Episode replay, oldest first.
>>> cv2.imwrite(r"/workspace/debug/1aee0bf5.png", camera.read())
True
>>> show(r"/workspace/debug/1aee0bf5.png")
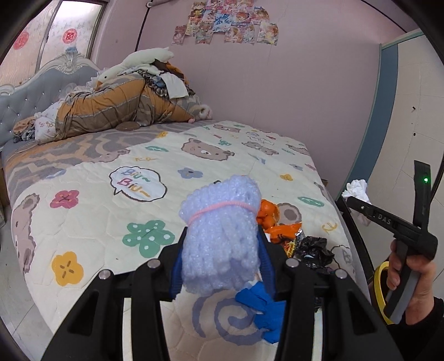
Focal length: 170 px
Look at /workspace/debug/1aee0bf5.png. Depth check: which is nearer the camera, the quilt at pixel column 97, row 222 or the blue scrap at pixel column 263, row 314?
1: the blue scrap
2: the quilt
1
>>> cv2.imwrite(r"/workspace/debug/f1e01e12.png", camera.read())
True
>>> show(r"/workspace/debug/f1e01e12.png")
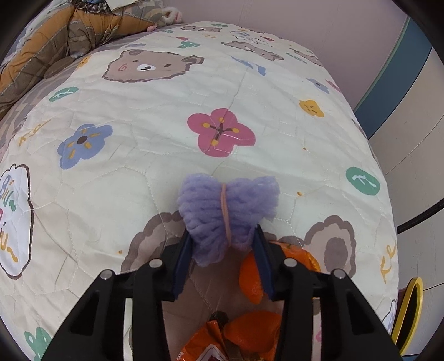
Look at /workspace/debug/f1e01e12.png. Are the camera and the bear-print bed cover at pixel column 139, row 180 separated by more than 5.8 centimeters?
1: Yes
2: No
1
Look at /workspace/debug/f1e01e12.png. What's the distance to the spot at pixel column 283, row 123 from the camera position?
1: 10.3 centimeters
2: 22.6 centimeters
2
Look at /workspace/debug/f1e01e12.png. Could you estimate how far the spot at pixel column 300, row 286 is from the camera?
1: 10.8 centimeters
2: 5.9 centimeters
2
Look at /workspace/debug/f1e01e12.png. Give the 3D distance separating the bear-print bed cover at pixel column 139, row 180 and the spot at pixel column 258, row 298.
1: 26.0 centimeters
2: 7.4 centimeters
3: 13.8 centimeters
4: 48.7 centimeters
3
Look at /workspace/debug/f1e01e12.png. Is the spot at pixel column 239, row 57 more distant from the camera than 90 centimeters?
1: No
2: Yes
1
